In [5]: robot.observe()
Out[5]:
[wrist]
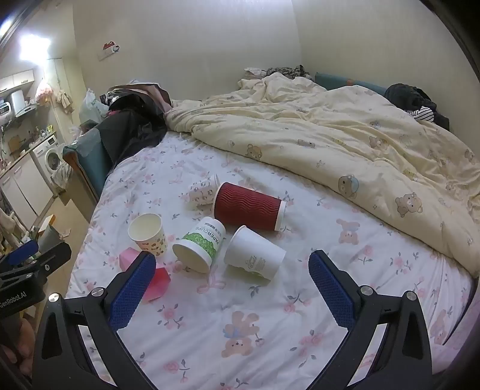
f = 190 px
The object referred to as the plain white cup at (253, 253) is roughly 80 mm long.
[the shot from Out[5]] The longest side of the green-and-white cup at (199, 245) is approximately 97 mm.
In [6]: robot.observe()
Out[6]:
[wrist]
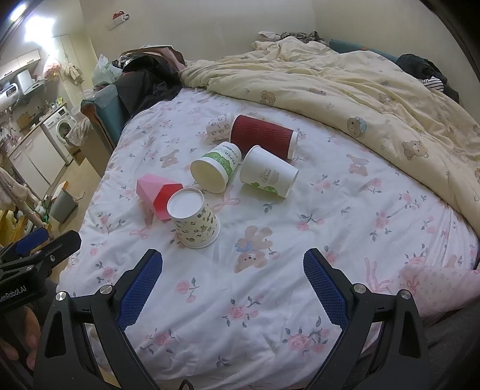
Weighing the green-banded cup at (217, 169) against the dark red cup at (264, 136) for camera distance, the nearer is the green-banded cup.
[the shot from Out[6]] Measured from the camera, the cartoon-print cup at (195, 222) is 231 mm away.
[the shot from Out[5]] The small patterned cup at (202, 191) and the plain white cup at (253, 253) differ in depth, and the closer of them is the plain white cup.
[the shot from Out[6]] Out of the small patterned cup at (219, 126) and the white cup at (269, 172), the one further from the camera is the small patterned cup.
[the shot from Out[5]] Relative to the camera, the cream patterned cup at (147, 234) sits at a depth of 312 mm.
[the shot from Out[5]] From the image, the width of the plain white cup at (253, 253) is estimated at 56 mm.
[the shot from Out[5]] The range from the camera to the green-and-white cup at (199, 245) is 272 mm.
